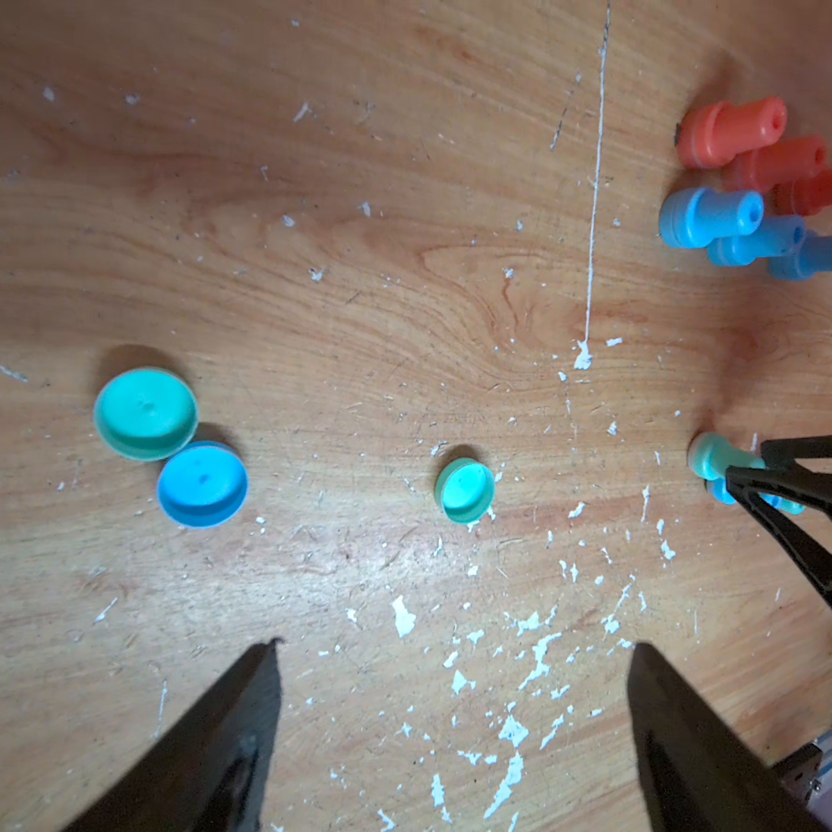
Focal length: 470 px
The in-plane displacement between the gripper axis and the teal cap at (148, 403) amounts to 0.09 m left and 0.02 m up.
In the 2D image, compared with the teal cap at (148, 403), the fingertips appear lower.
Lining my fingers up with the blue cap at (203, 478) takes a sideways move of 0.08 m left.
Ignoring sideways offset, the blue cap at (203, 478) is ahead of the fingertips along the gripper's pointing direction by 0.07 m.
